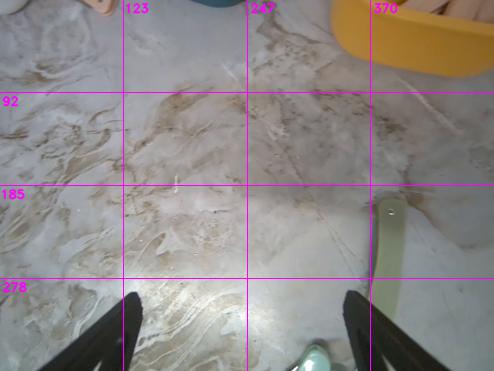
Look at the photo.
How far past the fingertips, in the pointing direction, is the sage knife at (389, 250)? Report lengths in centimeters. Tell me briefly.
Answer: 7.0 centimetres ahead.
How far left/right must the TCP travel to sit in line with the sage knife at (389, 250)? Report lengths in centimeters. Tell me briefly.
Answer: Maybe 11.9 centimetres to the right.
